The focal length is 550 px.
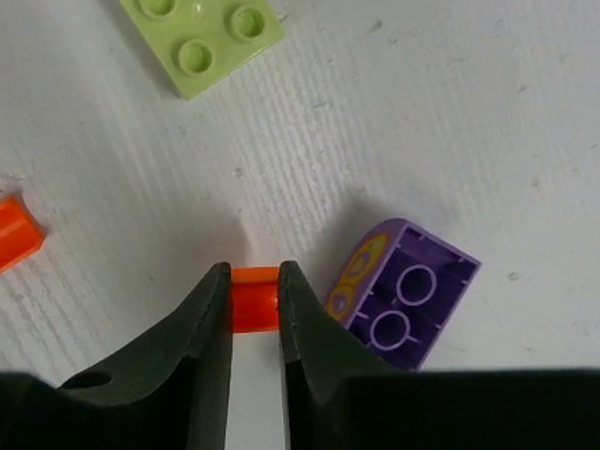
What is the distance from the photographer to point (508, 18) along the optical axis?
177 millimetres

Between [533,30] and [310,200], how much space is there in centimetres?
9.4

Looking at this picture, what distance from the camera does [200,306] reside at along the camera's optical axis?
108 millimetres

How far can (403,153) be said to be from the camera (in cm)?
17.8

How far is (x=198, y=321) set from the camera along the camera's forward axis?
3.93 inches

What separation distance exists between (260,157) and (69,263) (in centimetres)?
6.4

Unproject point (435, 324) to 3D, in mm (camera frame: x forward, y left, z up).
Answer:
(172, -42, -31)

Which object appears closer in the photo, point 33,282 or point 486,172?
point 33,282

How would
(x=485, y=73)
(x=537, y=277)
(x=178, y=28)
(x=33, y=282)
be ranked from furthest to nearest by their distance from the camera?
(x=537, y=277) → (x=485, y=73) → (x=33, y=282) → (x=178, y=28)

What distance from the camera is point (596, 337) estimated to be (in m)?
0.223

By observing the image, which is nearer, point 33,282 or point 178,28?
point 178,28

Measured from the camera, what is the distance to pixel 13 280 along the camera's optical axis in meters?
0.153

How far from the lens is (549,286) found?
0.210 m

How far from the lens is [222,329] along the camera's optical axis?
10.7cm

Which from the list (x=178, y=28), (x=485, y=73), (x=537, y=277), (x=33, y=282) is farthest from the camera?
(x=537, y=277)

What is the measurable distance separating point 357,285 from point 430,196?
44 mm

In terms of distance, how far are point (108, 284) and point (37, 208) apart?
0.098 ft

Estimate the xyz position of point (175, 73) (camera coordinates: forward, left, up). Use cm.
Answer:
(13.3, 3.1, 3.8)

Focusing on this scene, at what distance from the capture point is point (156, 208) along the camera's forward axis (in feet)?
0.524

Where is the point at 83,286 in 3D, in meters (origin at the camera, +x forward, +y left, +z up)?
(0.159, 0.064, -0.018)

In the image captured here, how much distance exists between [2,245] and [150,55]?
0.217 feet

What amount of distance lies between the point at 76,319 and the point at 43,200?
3.8 centimetres

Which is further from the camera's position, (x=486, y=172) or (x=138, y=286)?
(x=486, y=172)
